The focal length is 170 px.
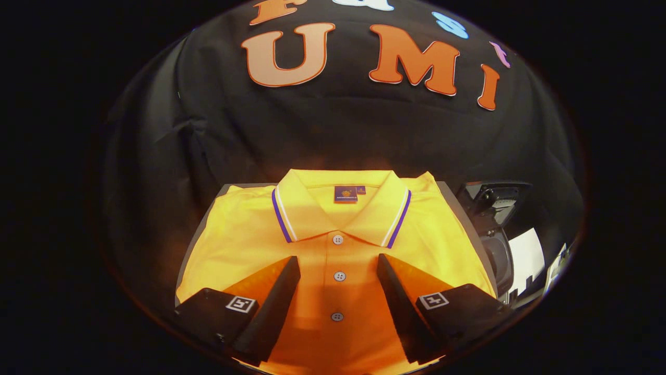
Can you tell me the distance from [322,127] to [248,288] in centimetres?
61.2

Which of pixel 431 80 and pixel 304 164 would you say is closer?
pixel 431 80

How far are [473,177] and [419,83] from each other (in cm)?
66.5

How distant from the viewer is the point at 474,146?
0.573m

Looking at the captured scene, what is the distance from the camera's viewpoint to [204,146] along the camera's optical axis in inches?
22.06

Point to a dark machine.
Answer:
(492,219)

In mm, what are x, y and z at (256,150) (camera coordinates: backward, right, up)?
(-672, -338, 190)

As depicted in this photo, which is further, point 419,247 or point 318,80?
point 318,80

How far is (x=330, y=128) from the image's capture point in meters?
0.595

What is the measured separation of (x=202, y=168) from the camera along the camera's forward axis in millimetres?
576

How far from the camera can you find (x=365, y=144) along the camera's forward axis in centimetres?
63.1

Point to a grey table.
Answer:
[448,193]

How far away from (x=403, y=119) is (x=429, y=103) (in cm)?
14.4

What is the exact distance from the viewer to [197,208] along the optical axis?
54.7 cm

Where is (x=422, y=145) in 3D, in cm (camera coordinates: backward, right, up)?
(-61.4, 37.4, 20.3)

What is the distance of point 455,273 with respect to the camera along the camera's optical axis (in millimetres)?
124

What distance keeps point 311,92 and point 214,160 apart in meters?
0.546

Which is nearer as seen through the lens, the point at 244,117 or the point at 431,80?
the point at 431,80

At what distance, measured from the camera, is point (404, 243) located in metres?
0.165

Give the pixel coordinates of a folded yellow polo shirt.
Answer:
(333,229)
